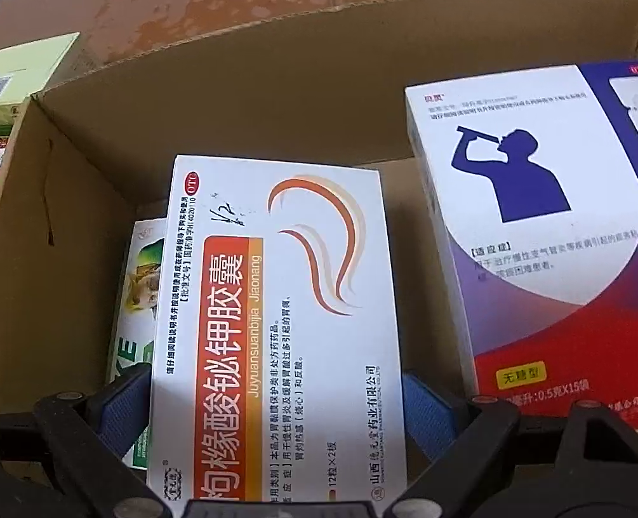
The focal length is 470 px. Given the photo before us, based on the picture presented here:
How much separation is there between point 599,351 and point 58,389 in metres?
0.193

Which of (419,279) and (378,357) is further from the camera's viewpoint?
(419,279)

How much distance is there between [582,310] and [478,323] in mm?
31

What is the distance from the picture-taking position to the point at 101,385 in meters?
0.195

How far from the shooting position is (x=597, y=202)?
128 millimetres

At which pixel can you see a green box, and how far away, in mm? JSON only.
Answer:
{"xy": [135, 298], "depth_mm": 206}

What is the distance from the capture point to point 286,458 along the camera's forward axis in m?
0.108

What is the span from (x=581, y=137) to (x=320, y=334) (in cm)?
10.8

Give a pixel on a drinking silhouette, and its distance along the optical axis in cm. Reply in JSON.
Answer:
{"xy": [526, 183], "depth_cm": 13.5}

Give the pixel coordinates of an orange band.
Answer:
[232,367]

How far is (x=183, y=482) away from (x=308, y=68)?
0.151 meters

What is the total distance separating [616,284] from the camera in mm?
118

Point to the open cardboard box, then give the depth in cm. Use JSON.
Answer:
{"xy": [231, 62], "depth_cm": 17.0}

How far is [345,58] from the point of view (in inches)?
6.73

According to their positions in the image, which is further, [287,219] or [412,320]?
[412,320]

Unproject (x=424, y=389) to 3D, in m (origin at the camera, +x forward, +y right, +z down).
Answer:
(0.110, 0.026, 0.032)

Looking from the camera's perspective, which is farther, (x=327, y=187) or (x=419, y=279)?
(x=419, y=279)

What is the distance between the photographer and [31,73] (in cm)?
25.8

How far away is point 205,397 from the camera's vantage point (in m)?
0.111

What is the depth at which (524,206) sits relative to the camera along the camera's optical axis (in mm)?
132

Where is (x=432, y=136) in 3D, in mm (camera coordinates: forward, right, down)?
(148, 38, -40)
